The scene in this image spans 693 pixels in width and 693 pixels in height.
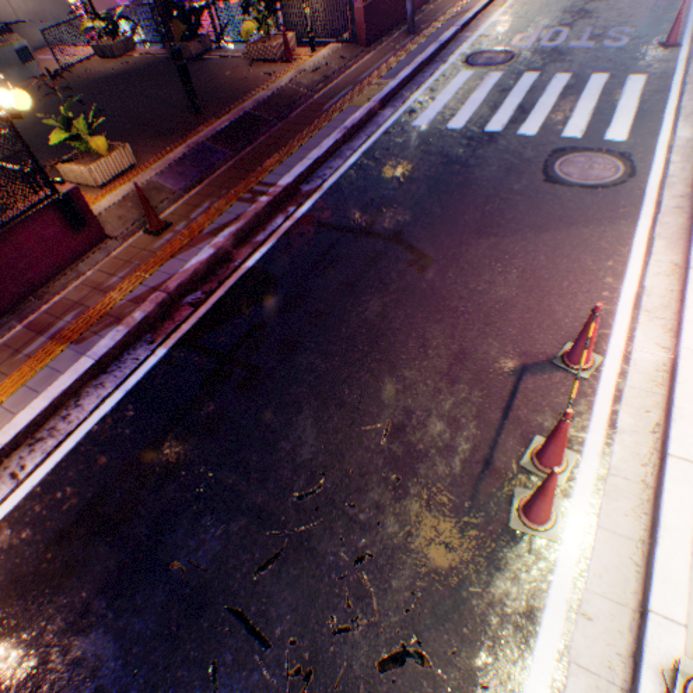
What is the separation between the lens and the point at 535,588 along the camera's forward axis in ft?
11.8

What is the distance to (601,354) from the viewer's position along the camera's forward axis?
16.6 ft

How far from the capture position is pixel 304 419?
497 cm

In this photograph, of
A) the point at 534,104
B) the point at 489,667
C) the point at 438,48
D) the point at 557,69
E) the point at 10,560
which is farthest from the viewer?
the point at 438,48

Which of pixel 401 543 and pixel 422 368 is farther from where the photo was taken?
pixel 422 368

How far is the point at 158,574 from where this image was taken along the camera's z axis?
159 inches

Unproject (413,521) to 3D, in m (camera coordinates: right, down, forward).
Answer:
(0.61, 1.60, 4.07)

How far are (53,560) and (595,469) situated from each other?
522cm

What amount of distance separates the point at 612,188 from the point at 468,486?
5715mm

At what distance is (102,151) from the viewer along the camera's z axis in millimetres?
8306

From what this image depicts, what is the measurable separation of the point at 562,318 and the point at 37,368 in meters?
6.70

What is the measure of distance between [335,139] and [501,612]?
28.6 ft

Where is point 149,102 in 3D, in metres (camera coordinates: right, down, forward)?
(-5.27, -6.48, 11.96)

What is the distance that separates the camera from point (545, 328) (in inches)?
214

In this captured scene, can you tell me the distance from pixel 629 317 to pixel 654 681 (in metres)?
3.75

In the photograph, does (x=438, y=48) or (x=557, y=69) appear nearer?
(x=557, y=69)

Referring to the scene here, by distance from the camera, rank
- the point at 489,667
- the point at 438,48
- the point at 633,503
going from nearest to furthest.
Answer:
the point at 489,667, the point at 633,503, the point at 438,48

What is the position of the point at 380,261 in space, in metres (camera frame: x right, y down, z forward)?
(0.50, -1.27, 6.72)

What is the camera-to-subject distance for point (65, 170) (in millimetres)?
8762

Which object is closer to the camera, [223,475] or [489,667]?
[489,667]

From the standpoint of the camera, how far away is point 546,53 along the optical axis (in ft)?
37.8

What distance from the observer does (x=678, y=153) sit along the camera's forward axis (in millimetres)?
7601

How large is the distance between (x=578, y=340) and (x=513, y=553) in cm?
230
